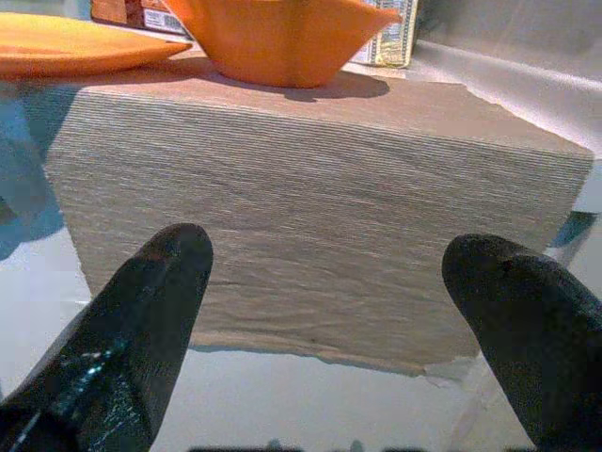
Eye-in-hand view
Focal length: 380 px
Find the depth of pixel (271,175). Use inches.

8.8 in

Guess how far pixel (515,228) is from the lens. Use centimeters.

22.9 cm

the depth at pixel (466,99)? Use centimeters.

31.1 cm

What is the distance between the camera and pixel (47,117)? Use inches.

8.3 in

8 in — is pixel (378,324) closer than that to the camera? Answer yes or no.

no

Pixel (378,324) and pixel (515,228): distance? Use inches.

4.6 in

